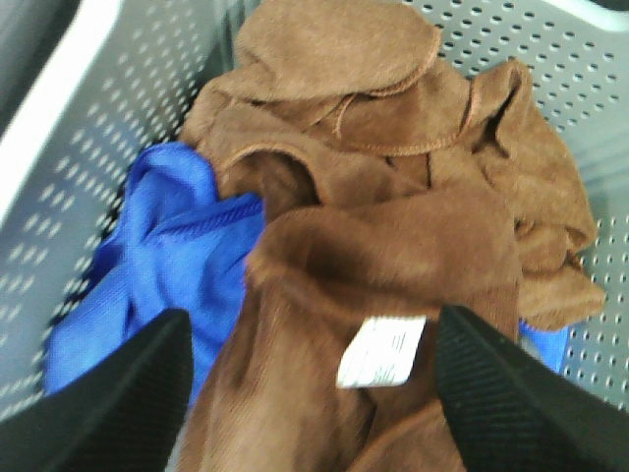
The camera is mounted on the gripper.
To reach the blue cloth located at (178, 246) in this image, which way should the grey perforated basket located at (116, 88) go vertically?
[1] up
[2] down
[2]
Toward which side of the picture must the white label located at (378, 358) be pushed to come into line with the gripper?
[1] left
[2] right
[1]
With respect to the white label located at (378, 358), does the blue cloth located at (178, 246) appear down or up in the frame?
[1] up
[2] down
[1]
